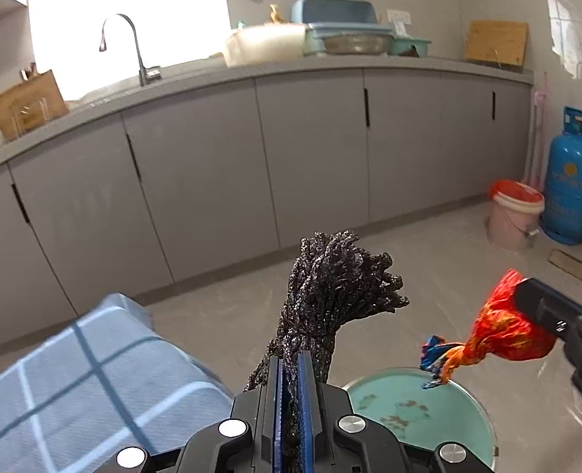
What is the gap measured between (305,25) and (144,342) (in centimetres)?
109.6

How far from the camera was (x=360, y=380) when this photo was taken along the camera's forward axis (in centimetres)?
37.2

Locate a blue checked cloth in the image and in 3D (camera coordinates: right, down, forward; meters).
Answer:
(76, 385), at (-0.245, 0.160, 0.285)

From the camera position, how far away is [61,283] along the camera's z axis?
97.8cm

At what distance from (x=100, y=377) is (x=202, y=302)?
0.885m

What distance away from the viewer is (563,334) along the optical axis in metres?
0.109

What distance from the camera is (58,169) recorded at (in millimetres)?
834

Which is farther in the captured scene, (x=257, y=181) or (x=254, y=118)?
(x=257, y=181)

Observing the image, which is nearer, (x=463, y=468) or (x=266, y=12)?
(x=463, y=468)

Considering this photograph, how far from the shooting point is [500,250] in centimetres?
124.2

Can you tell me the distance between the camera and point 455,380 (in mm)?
751

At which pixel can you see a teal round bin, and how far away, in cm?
(422, 416), 40.1 cm

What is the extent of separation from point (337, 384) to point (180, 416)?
2.111 ft

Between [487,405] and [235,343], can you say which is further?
[235,343]

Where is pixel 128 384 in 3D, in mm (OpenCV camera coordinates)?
(-171, 149, 286)

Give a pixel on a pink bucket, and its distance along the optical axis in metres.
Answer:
(514, 212), 1.119 metres

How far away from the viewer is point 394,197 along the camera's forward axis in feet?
4.506

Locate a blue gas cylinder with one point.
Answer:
(573, 178)

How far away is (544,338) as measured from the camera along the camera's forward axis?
138 mm

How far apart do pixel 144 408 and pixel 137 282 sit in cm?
94.6

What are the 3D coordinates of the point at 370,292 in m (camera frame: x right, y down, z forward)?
(0.034, 0.023, 0.137)
